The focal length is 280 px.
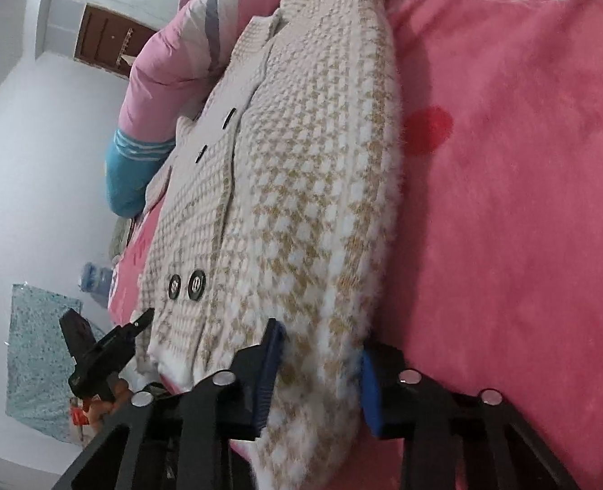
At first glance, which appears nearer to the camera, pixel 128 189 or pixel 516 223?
pixel 516 223

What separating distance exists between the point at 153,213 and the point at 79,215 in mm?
1997

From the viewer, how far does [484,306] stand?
0.216ft

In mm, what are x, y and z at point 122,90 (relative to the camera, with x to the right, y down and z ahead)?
(-1911, -1658, 2162)

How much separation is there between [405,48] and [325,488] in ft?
0.738

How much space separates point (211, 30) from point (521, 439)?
0.780 meters

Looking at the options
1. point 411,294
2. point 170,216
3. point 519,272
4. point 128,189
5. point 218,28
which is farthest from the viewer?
point 128,189

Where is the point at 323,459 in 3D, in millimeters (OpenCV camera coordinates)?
(7, 78, 79)

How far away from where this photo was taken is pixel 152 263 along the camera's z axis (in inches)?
14.12

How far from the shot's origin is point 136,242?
2.390ft

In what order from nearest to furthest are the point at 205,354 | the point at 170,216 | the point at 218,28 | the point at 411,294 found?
the point at 411,294 < the point at 205,354 < the point at 170,216 < the point at 218,28

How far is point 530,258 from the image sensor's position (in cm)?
5.9

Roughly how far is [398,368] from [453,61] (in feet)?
0.441

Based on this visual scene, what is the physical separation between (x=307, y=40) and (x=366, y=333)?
25.5 cm

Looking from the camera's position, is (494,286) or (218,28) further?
(218,28)

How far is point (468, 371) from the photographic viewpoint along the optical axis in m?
0.063

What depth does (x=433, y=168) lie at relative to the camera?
0.093 m

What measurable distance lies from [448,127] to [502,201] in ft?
0.132

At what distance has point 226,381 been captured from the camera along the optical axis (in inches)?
2.90

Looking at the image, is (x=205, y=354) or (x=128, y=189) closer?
(x=205, y=354)

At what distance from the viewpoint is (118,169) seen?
2.405 ft

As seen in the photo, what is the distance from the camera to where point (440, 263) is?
8.1cm

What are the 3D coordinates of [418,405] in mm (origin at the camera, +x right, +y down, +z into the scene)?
(30, 41, 59)
